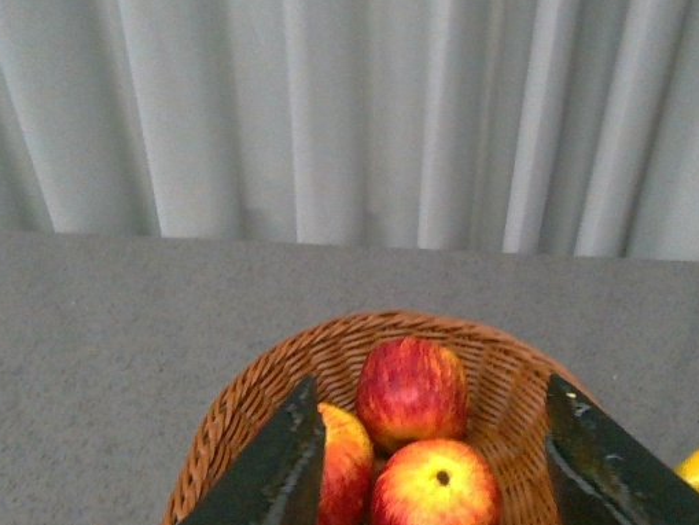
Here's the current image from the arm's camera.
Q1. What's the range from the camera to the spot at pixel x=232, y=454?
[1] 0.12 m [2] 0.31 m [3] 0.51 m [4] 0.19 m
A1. [2] 0.31 m

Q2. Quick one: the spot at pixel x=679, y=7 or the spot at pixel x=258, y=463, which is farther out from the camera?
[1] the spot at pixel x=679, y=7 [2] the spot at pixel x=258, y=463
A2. [1] the spot at pixel x=679, y=7

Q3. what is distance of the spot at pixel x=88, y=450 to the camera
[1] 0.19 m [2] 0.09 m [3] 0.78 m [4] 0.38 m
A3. [4] 0.38 m

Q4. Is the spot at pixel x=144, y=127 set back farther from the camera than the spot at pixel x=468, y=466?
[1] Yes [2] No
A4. [1] Yes

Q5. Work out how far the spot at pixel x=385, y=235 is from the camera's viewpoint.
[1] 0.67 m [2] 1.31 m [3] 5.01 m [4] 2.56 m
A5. [1] 0.67 m

